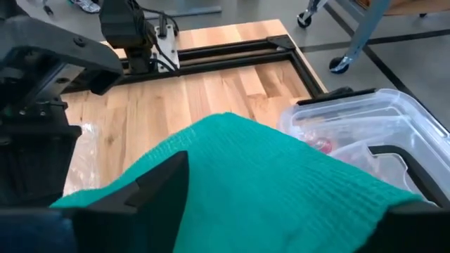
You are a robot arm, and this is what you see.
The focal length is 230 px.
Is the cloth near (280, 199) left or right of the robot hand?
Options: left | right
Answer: right
